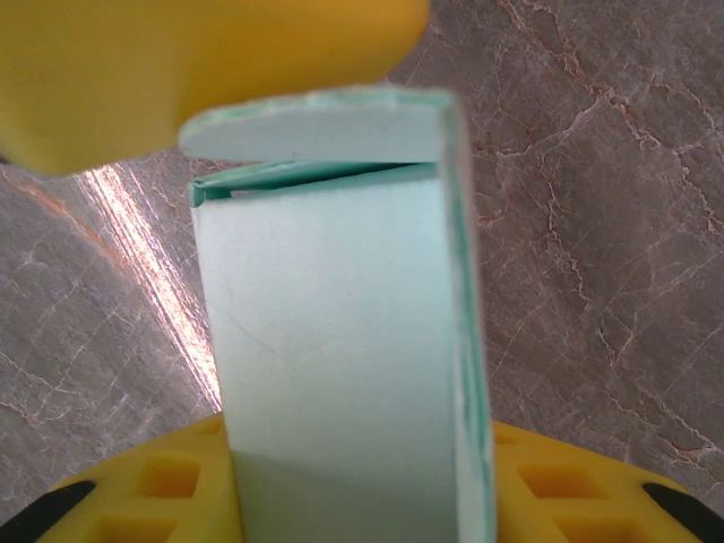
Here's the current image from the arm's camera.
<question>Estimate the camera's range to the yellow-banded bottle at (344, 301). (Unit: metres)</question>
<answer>yellow-banded bottle not visible</answer>
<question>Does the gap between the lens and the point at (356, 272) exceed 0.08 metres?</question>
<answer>nope</answer>
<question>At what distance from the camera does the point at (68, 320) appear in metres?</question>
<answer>0.180</answer>
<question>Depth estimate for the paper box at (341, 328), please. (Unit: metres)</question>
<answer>0.064</answer>
